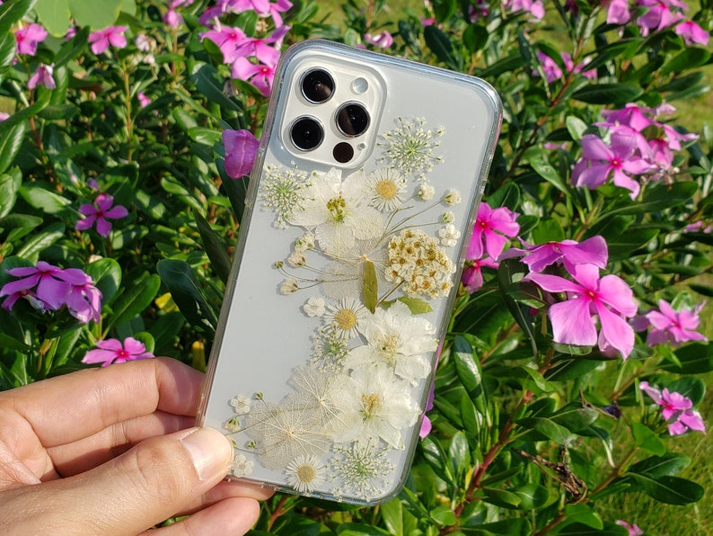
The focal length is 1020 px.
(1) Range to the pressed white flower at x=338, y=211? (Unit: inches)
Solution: 14
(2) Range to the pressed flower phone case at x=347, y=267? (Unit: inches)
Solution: 14
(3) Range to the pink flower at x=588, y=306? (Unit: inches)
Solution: 14
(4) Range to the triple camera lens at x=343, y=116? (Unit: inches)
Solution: 14
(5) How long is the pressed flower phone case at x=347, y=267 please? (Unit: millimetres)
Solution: 154
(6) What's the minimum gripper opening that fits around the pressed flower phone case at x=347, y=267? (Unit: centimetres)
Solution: 8
